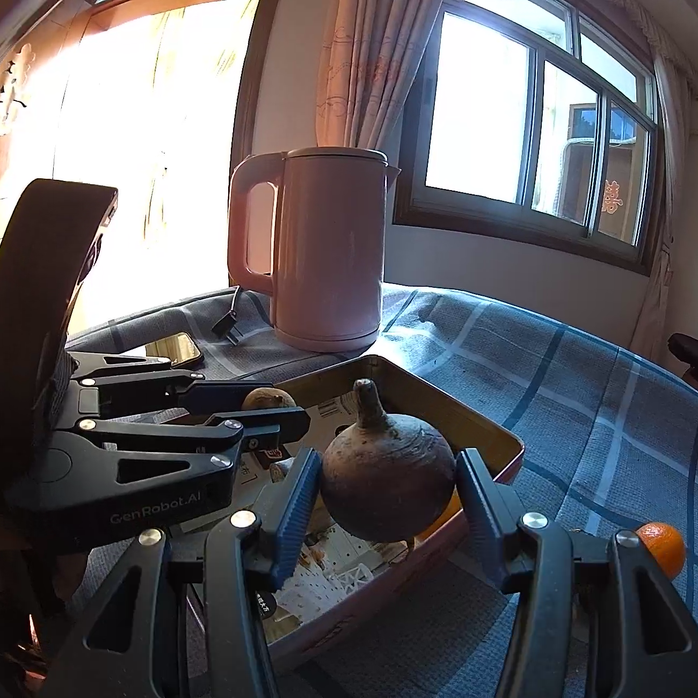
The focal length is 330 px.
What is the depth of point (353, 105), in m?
0.727
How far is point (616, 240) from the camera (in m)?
1.499
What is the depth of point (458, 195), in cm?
112.2
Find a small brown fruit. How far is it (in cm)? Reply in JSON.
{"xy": [386, 483], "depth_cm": 9.7}
